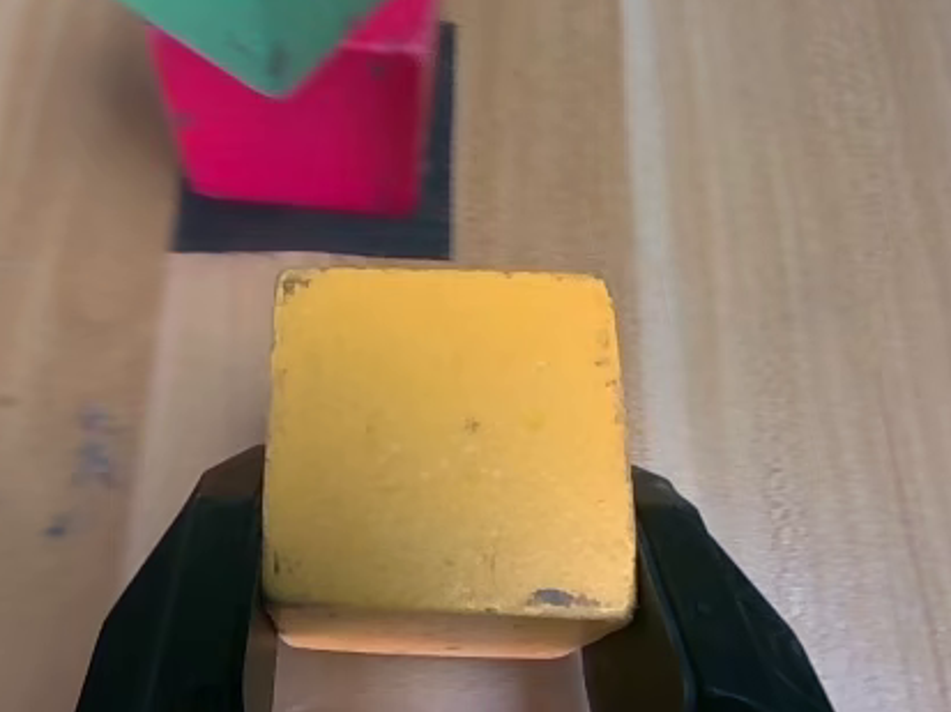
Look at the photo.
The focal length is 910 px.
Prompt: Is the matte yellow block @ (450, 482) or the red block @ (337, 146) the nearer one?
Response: That would be the matte yellow block.

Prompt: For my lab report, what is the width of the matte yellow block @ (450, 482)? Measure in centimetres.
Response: Just about 3.7 centimetres.

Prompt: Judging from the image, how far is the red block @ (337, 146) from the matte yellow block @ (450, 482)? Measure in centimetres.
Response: Estimated: 7.6 centimetres.

